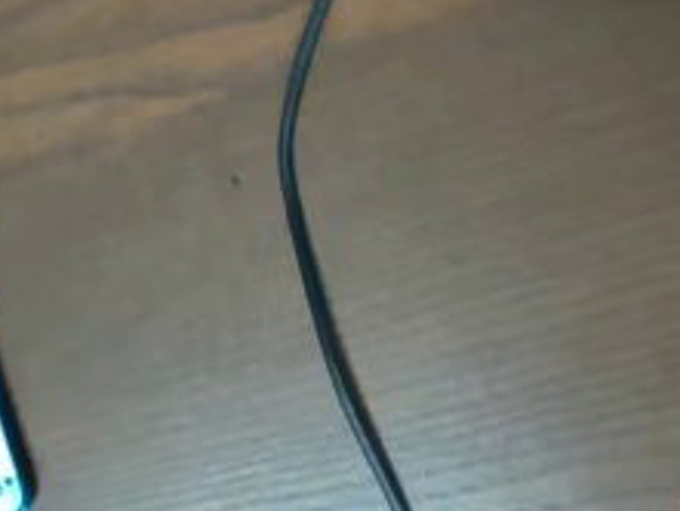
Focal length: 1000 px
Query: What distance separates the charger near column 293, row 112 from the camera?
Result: 33.5 cm
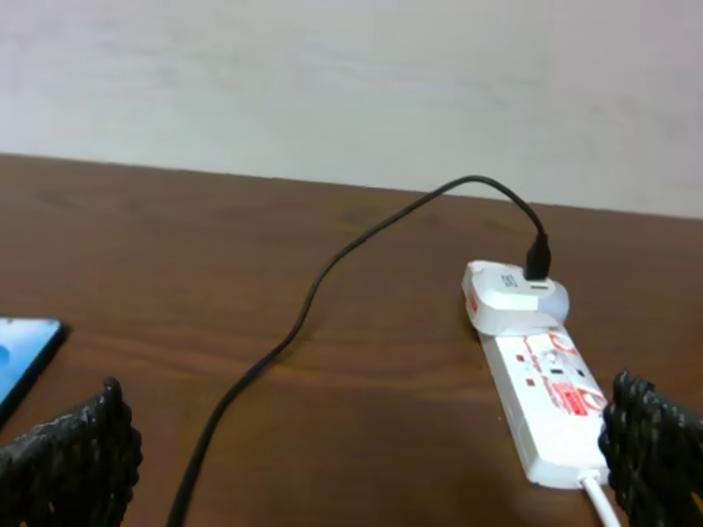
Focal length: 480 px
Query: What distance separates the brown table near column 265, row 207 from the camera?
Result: 54.8 cm
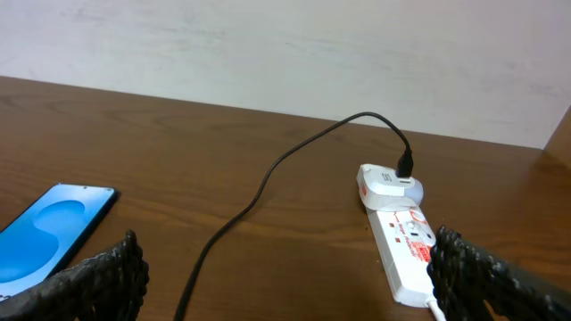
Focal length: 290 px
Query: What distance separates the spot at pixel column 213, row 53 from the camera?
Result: 56.6 cm
